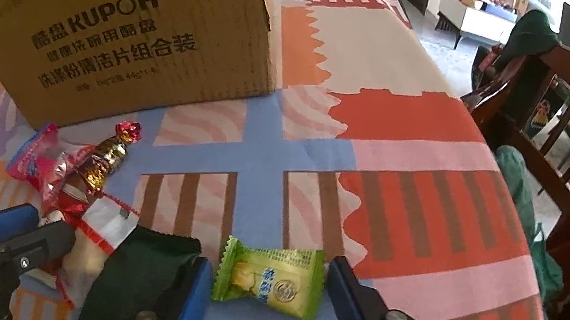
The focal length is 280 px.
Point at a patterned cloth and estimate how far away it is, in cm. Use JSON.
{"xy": [366, 161], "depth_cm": 15.7}
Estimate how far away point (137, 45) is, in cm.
14.7
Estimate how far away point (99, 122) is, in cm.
19.7
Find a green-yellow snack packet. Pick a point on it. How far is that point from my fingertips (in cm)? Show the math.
Where the fingertips would meet: pixel (272, 264), depth ≈ 12.9 cm
Green-yellow snack packet: pixel (287, 279), depth ≈ 11.0 cm
Forward = object depth - fingertip depth = 11.0 - 12.9 = -1.9 cm
Right of the fingertips ≈ 0.6 cm
Down from the fingertips ≈ 0.1 cm
Straight-line distance = √(forward² + right² + down²) = √((-1.9)² + 0.6² + 0.1²) = 2.0 cm
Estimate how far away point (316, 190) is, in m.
0.149
